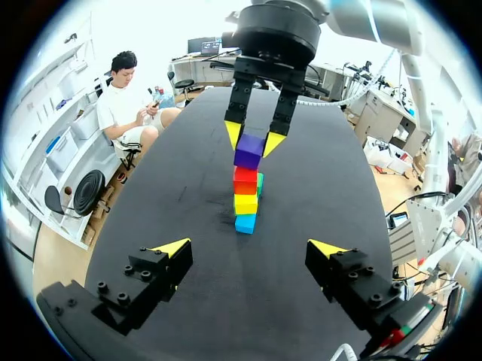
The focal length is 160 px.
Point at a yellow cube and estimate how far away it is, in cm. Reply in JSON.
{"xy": [245, 202], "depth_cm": 21.4}
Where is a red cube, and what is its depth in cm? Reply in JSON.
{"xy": [245, 178], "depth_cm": 20.1}
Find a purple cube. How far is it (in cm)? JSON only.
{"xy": [248, 153], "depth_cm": 18.4}
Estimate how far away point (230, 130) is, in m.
0.182
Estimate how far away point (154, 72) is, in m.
1.518
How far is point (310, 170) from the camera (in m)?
0.372
